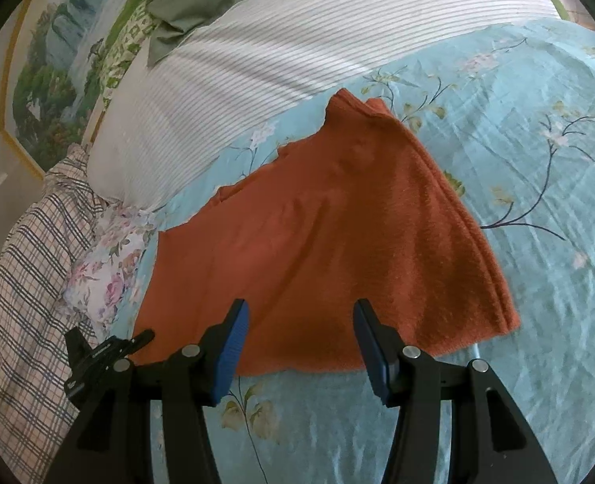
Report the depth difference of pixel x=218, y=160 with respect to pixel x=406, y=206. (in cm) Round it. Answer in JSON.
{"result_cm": 35}
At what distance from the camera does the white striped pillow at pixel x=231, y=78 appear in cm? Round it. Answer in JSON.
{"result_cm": 39}
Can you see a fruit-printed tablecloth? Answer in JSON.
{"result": false}
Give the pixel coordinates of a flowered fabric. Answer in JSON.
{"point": [111, 266]}
